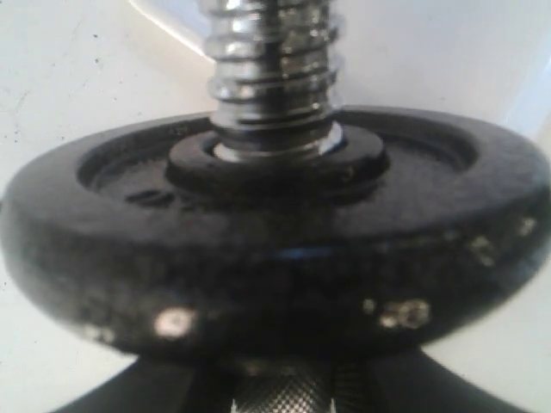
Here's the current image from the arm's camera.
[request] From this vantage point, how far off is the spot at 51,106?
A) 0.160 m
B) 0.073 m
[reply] A)
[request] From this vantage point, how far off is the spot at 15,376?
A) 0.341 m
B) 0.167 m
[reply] B)
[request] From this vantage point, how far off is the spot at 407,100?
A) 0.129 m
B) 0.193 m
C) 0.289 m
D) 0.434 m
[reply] B)
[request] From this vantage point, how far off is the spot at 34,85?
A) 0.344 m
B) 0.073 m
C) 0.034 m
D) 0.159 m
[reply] D)
